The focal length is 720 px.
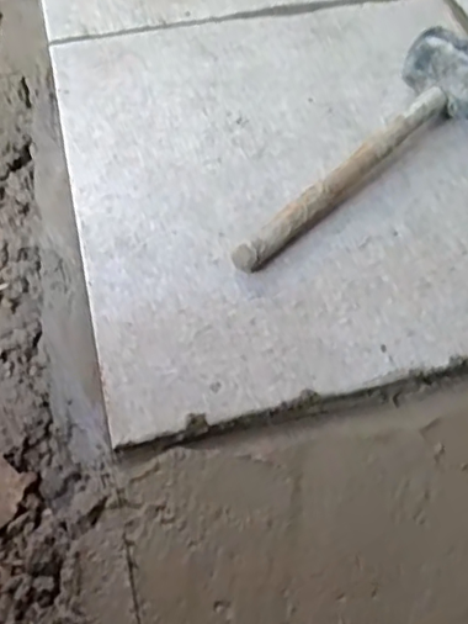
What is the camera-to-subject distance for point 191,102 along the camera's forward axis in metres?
0.646

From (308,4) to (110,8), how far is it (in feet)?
0.662

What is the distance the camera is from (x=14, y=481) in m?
0.529

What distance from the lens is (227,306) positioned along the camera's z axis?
0.532 meters

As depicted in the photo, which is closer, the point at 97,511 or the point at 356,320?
the point at 97,511

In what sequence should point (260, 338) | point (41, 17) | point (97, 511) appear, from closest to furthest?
point (97, 511), point (260, 338), point (41, 17)

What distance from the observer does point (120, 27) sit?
69.1 cm

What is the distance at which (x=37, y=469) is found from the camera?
1.745ft

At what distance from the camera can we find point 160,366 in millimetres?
511

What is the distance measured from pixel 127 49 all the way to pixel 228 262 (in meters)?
0.263

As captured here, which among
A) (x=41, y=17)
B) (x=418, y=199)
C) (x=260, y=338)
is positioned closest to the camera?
(x=260, y=338)

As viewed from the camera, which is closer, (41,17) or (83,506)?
(83,506)

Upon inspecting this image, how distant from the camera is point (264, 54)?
2.205 feet

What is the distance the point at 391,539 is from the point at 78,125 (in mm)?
416

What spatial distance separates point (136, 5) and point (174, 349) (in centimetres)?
39.1

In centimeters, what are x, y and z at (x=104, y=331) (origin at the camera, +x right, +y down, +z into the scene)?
(-9.3, 1.3, 52.4)

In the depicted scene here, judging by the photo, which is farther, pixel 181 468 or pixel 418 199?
pixel 418 199

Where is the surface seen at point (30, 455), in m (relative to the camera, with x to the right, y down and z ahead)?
(-0.147, 0.102, 0.534)

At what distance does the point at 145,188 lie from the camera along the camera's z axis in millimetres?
588

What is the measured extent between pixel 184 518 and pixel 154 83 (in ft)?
1.268

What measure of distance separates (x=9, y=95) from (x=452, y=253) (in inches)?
17.01

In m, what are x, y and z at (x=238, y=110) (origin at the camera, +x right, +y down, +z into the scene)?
(0.004, -0.180, 0.634)

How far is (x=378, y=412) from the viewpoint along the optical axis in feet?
1.659
